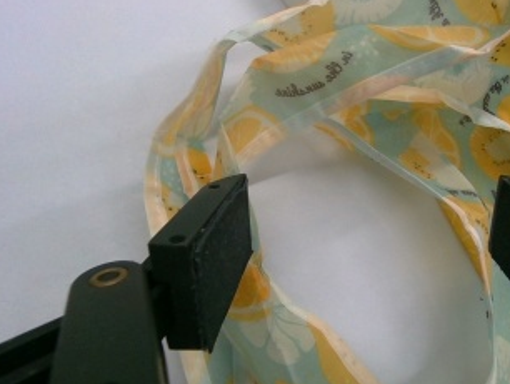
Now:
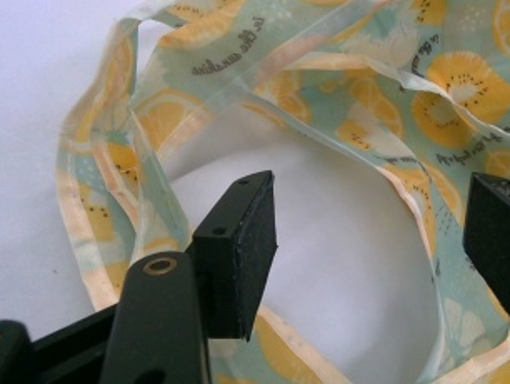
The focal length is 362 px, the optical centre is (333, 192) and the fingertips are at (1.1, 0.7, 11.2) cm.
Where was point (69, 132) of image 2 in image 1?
[160, 137]
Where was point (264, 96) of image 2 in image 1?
[334, 118]
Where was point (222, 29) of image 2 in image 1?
[312, 58]
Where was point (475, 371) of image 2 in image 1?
out of view
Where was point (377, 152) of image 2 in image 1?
[439, 183]
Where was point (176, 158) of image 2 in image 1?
[248, 170]
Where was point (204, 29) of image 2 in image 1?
[294, 56]
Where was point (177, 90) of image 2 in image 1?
[259, 108]
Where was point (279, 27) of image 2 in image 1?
[365, 63]
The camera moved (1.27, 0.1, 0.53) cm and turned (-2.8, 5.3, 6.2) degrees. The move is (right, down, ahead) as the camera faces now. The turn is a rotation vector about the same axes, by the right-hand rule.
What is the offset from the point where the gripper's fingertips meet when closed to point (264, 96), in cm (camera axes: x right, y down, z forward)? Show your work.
Match in image 1: (334, 118)
Lens distortion: small
With the camera's turn undone = (334, 118) rotated by (2.8, -5.3, -6.2) degrees = (291, 101)
Shift in x = 291 − 264 = 27 px
Pixels from centre = 291 − 333 = -42 px
Depth = (focal length × move right − pixels from centre × move ahead) ÷ shift = (362 × 1.27 − (-42) × 0.53) ÷ 27 = (459.74 − (-22.26)) ÷ 27 = 482 ÷ 27 = 17.9 cm
Right of the camera = (x − centre x) × depth ÷ focal length = (264 − 333) × 17.9 ÷ 362 = -3.4 cm
Down from the camera = (y − centre y) × depth ÷ focal length = (96 − 192) × 17.9 ÷ 362 = -4.7 cm
Offset = (right, down, depth) − fingertips = (-3.4, -4.7, 17.9) − (1.1, 0.7, 11.2) = (-4.5, -5.4, 6.7) cm
Between the fingers? no
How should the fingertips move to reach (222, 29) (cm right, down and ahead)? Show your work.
Match in image 1: (312, 58)
Lens distortion: small
With the camera's turn undone = (312, 58) rotated by (2.8, -5.3, -6.2) degrees = (262, 41)
Shift in x = 262 − 222 = 40 px
Pixels from centre = 262 − 333 = -71 px
Depth = (focal length × move right − pixels from centre × move ahead) ÷ shift = (362 × 1.27 − (-71) × 0.53) ÷ 40 = (459.74 − (-37.63)) ÷ 40 = 497.37 ÷ 40 = 12.4 cm
Right of the camera = (x − centre x) × depth ÷ focal length = (222 − 333) × 12.4 ÷ 362 = -3.8 cm
Down from the camera = (y − centre y) × depth ÷ focal length = (29 − 192) × 12.4 ÷ 362 = -5.6 cm
Offset = (right, down, depth) − fingertips = (-3.8, -5.6, 12.4) − (1.1, 0.7, 11.2) = (-4.9, -6.3, 1.2) cm
Between the fingers? no
